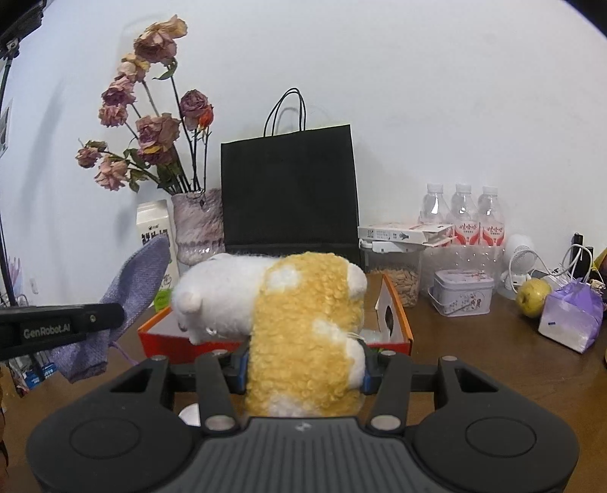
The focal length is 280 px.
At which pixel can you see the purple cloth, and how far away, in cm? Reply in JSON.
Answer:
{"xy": [140, 276], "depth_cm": 20.2}

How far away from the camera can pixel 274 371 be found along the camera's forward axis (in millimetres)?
96

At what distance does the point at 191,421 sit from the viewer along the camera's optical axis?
23.5 cm

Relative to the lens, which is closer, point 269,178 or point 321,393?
point 321,393

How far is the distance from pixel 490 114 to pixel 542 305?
40.0cm

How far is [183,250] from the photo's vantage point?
53.4cm

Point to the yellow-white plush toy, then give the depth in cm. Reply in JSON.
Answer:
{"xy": [299, 310], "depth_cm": 11.7}

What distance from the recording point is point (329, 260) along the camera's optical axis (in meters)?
0.14

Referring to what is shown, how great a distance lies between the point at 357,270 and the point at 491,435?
0.335 ft

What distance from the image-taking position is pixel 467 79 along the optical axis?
16.37 inches

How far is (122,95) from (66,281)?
925mm

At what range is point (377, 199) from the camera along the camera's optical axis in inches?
21.55

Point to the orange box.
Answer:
[394, 325]

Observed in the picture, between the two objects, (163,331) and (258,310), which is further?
(163,331)

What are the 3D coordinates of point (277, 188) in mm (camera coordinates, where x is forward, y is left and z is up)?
(478, 47, 149)

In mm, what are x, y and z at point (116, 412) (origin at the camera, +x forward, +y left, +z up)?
(51, 45, -33)

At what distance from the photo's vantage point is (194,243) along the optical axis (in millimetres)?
523

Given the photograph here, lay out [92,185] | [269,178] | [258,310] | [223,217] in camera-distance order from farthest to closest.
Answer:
[92,185], [223,217], [269,178], [258,310]

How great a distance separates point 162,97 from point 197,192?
14.38 inches

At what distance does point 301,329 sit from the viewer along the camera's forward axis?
10.9 cm
